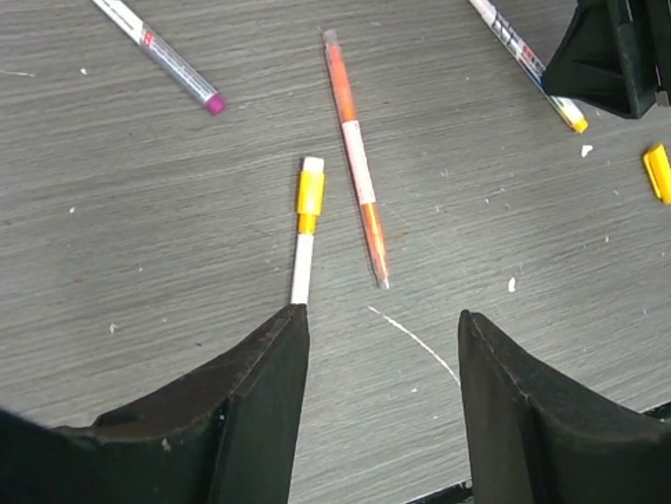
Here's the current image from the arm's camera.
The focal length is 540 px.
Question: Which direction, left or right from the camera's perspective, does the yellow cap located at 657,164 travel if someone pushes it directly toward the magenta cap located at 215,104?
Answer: left

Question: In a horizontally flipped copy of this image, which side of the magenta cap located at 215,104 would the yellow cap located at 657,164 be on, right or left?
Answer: left

